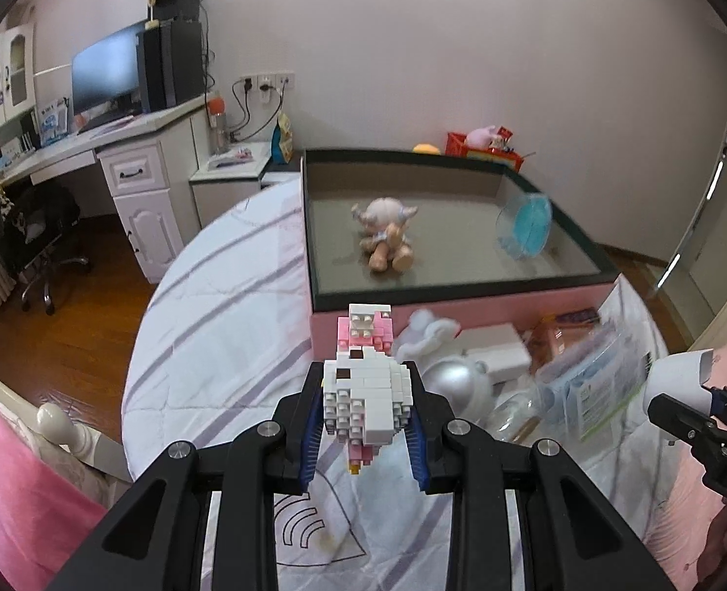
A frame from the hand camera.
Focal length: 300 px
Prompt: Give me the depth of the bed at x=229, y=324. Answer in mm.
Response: 203 millimetres

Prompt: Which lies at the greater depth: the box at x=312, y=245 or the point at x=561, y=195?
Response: the point at x=561, y=195

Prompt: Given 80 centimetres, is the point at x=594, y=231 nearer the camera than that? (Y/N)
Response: N

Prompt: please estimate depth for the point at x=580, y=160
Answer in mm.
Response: 1307 millimetres

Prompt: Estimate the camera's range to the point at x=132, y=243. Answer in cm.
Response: 97.7 centimetres

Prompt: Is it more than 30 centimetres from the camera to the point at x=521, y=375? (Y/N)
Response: N

